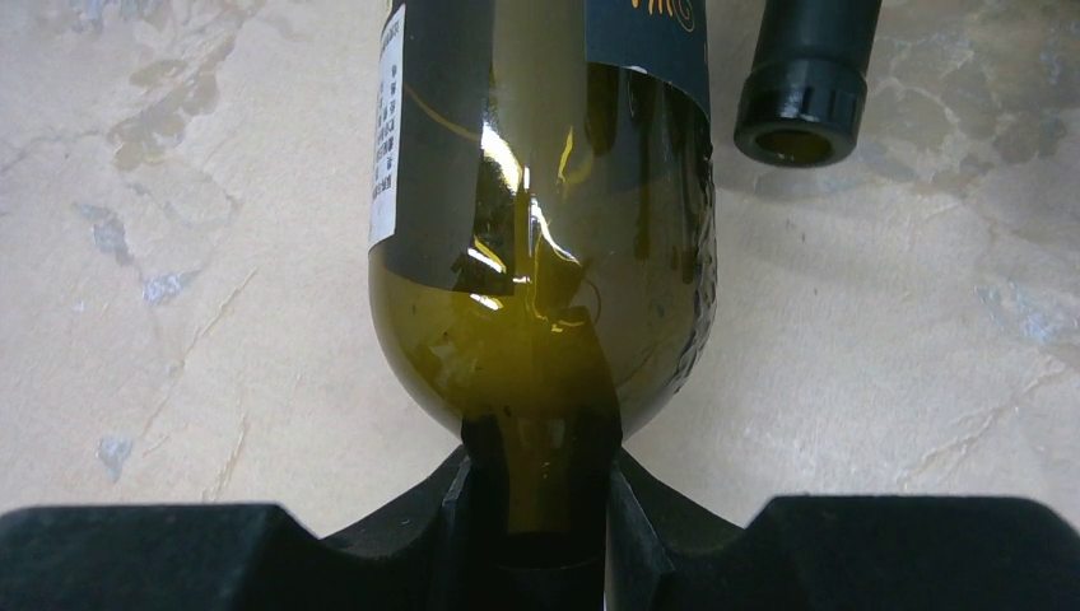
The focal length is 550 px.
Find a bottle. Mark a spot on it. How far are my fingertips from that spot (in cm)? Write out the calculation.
Where the fingertips would meet: pixel (541, 448), depth ≈ 14.6 cm
Bottle: pixel (541, 273), depth ≈ 9.1 cm
Ahead = object depth - fingertip depth = 9.1 - 14.6 = -5.5 cm
Right of the fingertips ≈ 0.1 cm
Down from the fingertips ≈ -4.2 cm
Distance = √(ahead² + right² + down²) = √((-5.5)² + 0.1² + (-4.2)²) = 6.9 cm
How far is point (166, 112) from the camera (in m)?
0.24
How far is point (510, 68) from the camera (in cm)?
9.2
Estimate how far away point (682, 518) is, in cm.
8.4
